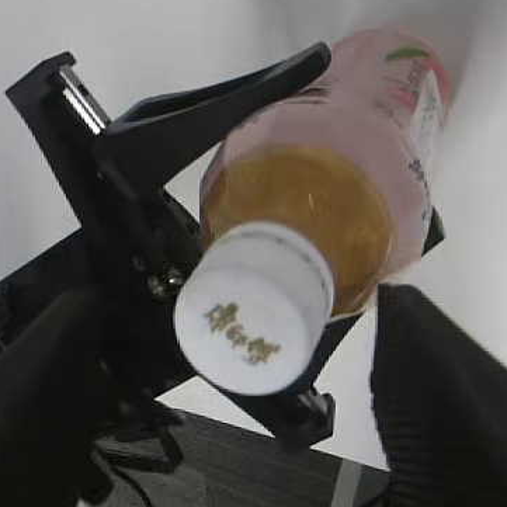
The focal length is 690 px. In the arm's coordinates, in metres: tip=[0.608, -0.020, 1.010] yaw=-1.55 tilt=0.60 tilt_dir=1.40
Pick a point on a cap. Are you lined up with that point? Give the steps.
Cap: pixel (256, 306)
Spot straight below the gripper: (237, 335)
Offset right in the image ~ 0.008 m
Offset up in the image ~ 0.011 m
Image right, in the arm's axes = (cos(yaw), sin(yaw)) = (cos(-1.55), sin(-1.55)) = (0.021, -1.000)
Image up, in the arm's axes = (-sin(yaw), cos(yaw)) = (1.000, 0.021)
Move = offset right * image right + offset up * image up = 0.008 * (0.021, -1.000) + 0.011 * (1.000, 0.021) = (0.011, -0.008) m
Goal = tip + move = (0.608, -0.020) + (0.011, -0.008) = (0.619, -0.028) m
Distance to move = sqrt(0.011**2 + (-0.008)**2) = 0.014 m
Lined up (within 0.02 m)? 0.014 < 0.02, so yes
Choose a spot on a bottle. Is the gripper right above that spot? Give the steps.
Bottle: pixel (353, 180)
Spot straight below the gripper: (237, 335)
Offset right in the image ~ 0.006 m
Offset up in the image ~ 0.021 m
Image right, in the arm's axes = (cos(yaw), sin(yaw)) = (cos(-1.55), sin(-1.55)) = (0.021, -1.000)
Image up, in the arm's axes = (-sin(yaw), cos(yaw)) = (1.000, 0.021)
Move = offset right * image right + offset up * image up = 0.006 * (0.021, -1.000) + 0.021 * (1.000, 0.021) = (0.021, -0.006) m
Goal = tip + move = (0.608, -0.020) + (0.021, -0.006) = (0.629, -0.026) m
Distance to move = sqrt(0.021**2 + (-0.006)**2) = 0.022 m
Lined up (within 0.02 m)? 0.022 >= 0.02, so no
